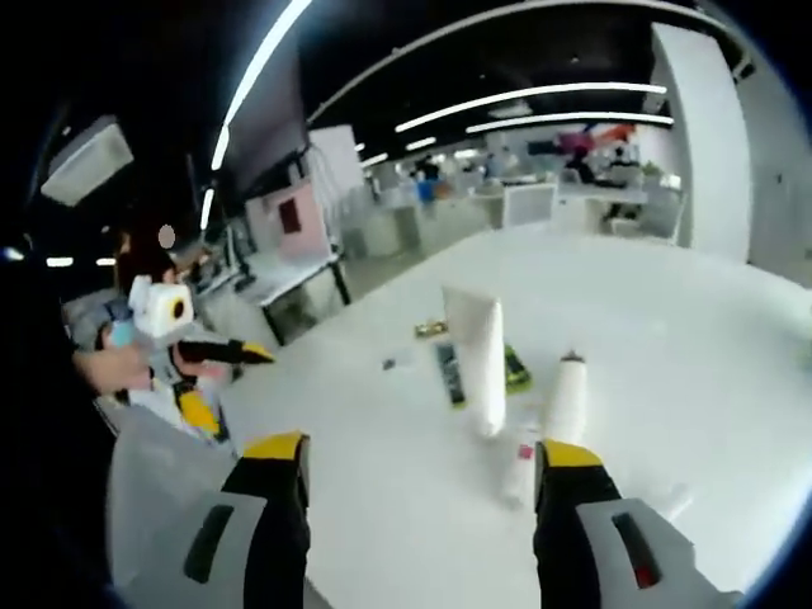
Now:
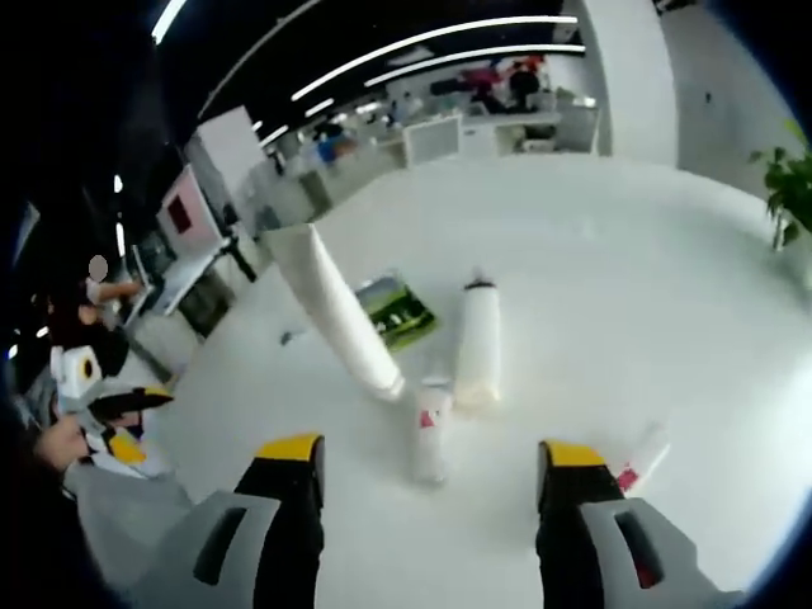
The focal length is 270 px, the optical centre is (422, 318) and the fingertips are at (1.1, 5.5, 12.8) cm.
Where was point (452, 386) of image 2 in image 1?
[542, 434]
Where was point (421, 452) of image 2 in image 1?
[514, 479]
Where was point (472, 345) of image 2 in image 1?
[562, 406]
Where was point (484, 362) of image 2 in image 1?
[572, 419]
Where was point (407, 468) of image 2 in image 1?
[497, 493]
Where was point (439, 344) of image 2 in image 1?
[534, 400]
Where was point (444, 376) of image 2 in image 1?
[538, 425]
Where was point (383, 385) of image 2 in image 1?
[495, 424]
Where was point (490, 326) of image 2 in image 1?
[578, 394]
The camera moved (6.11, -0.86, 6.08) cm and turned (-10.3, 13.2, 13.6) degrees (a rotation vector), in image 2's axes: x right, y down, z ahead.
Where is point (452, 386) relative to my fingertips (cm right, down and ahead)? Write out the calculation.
In image 1: (542, 434)
Lens distortion: too large to triangulate
Estimated depth: about 21.8 cm
Right of the camera = (x - centre x) * depth / focal length = (452 - 422) * 21.8 / 270 = 2.4 cm
Down from the camera = (y - centre y) * depth / focal length = (386 - 318) * 21.8 / 270 = 5.5 cm
From the fingertips = (right, down, depth) - fingertips = (2.4, 5.5, 21.8) - (1.1, 5.5, 12.8) = (1.3, 0.0, 9.0) cm
Between the fingers? no
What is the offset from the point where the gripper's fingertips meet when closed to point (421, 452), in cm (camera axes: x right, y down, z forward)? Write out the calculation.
In image 1: (514, 479)
Lens distortion: too large to triangulate
Estimated depth: about 18.6 cm
Right of the camera: about 0.0 cm
Down from the camera: about 10.1 cm
From the fingertips = (right, down, depth) - fingertips = (0.0, 10.1, 18.6) - (1.1, 5.5, 12.8) = (-1.1, 4.6, 5.8) cm
Between the fingers? no
